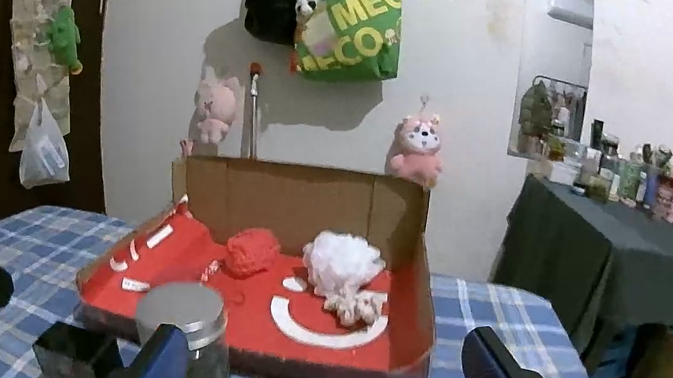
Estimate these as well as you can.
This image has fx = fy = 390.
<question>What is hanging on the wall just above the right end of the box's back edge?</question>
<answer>It is a pink and white plush toy animal.</answer>
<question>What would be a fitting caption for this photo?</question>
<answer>An open cardboard box with a red interior sits on a checkered cloth in a room with plush toys hanging on the wall.</answer>
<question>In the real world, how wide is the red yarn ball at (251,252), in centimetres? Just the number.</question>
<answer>8.0</answer>
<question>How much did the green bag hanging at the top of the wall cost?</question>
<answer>Can't tell from the photo.</answer>
